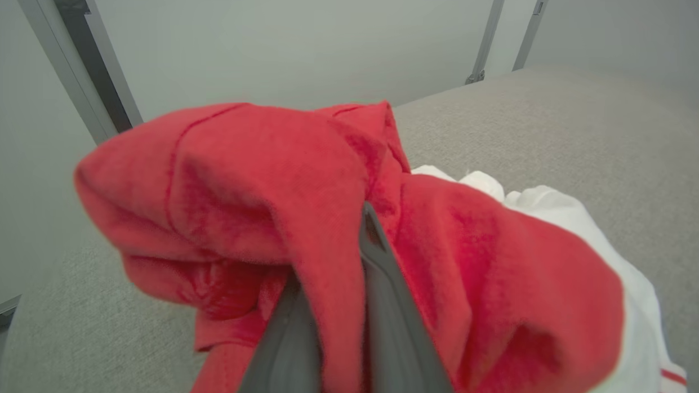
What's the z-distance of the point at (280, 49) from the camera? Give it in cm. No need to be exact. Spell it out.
fifty-two centimetres
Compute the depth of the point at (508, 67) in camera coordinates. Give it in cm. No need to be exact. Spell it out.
ninety-eight centimetres
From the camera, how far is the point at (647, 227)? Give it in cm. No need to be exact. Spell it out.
twenty centimetres
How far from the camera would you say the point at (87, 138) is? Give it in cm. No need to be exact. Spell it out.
forty centimetres
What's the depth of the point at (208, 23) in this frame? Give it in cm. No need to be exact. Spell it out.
forty-two centimetres
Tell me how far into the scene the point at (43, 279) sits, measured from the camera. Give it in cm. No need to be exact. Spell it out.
nineteen centimetres
